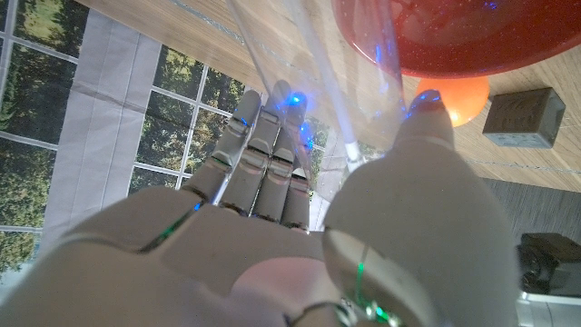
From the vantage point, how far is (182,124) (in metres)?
0.578

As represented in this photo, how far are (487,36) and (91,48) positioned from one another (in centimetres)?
74.1

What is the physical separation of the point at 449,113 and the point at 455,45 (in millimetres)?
84

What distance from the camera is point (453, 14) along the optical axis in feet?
0.558

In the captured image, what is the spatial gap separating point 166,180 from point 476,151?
83.4cm

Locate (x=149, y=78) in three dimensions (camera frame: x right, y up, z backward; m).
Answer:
(-0.382, 0.225, -0.536)

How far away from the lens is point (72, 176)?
0.506 metres

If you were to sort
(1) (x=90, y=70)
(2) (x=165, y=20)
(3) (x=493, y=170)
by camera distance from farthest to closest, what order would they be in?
1. (3) (x=493, y=170)
2. (1) (x=90, y=70)
3. (2) (x=165, y=20)

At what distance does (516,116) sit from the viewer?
0.865 ft

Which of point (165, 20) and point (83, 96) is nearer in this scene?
point (165, 20)

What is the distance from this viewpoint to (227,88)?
2.002 feet

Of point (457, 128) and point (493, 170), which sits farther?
point (493, 170)

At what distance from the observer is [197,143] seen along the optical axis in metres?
0.599

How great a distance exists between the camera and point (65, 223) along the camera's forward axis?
20.32 inches

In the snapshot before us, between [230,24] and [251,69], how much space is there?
0.490 feet

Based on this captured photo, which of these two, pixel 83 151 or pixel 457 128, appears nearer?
pixel 457 128

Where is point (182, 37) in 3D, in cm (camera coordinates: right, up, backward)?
(-24.8, 27.3, -45.1)

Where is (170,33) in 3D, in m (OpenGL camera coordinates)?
(-0.273, 0.281, -0.448)

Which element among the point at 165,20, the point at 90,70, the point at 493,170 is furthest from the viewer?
the point at 493,170

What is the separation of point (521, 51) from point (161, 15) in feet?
1.716

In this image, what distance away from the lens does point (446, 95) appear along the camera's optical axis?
24.2cm

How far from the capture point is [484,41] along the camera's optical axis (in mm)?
172

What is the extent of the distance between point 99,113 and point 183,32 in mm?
303
